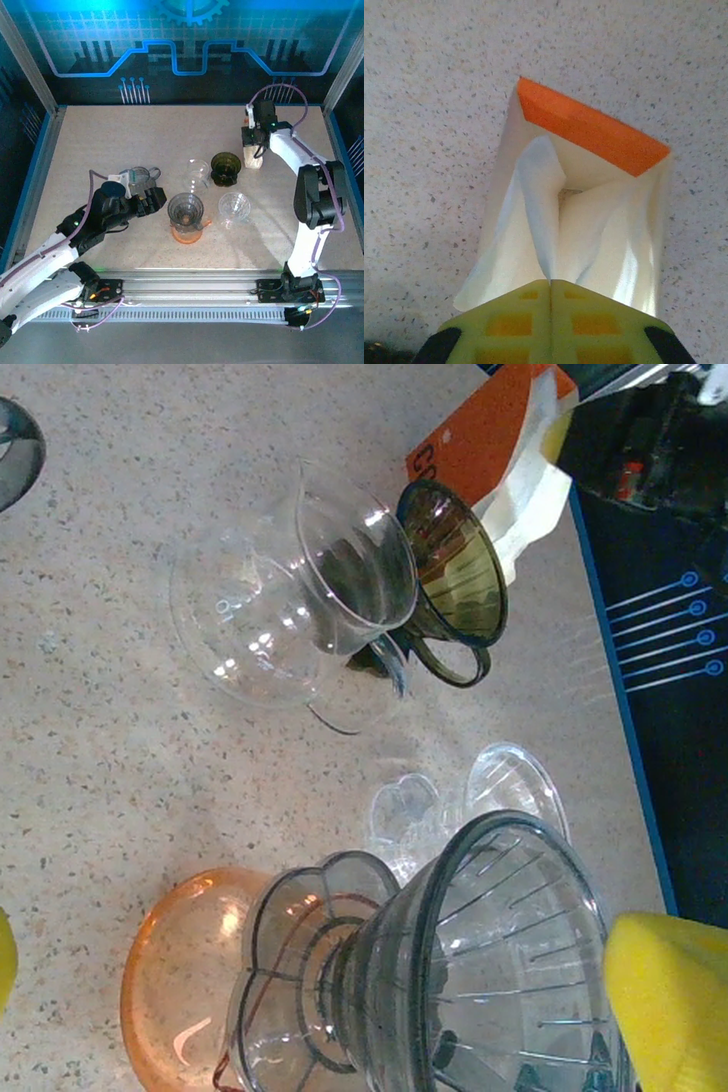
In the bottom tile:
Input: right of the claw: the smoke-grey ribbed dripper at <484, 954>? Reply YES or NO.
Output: YES
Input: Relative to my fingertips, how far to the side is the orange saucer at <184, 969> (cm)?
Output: Left 5.5 cm
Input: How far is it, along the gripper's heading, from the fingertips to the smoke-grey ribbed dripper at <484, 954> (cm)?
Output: 7.7 cm
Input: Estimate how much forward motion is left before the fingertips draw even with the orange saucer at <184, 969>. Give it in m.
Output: 0.119 m
